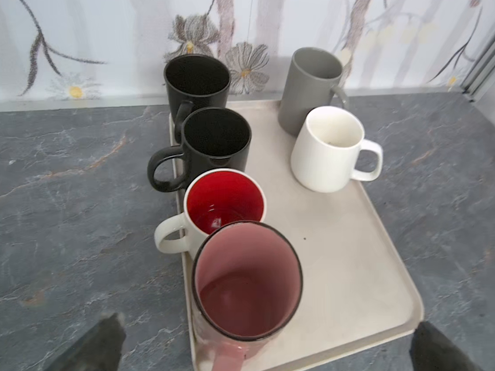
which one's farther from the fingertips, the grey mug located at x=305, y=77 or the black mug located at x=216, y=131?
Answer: grey mug
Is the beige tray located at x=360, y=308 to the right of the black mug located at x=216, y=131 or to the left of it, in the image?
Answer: right
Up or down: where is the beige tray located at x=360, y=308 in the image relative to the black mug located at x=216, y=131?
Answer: down
